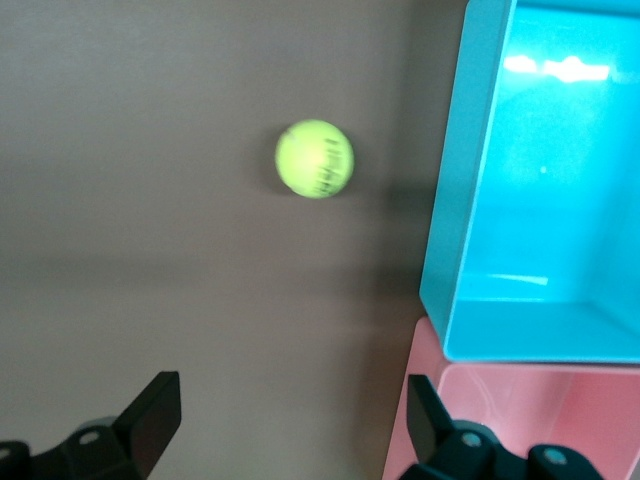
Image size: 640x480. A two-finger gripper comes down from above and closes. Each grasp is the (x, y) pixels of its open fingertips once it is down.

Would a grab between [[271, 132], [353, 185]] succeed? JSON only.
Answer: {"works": true}

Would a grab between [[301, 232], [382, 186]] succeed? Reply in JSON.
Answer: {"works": false, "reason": "misses"}

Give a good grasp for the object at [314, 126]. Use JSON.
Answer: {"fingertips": [[271, 182], [357, 134]]}

